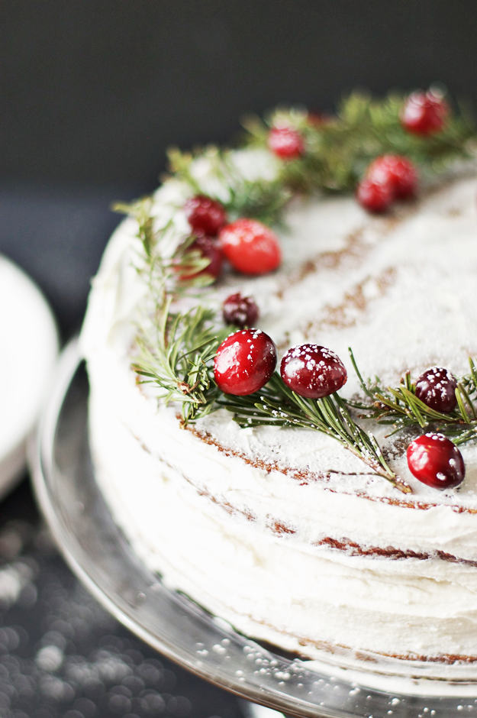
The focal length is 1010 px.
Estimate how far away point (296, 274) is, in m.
0.332
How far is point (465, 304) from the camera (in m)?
0.306
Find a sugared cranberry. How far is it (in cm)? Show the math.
Pixel: (313, 370)
Opposite edges: (281, 363), (346, 379)
Apparent size = √((346 − 281)² + (379 − 363)²) = 67 px
Real size ≈ 1.7 cm
Depth = focal length × real size ÷ apparent size = 1010 × 1.7 ÷ 67 = 25.6 cm
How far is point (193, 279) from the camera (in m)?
0.319
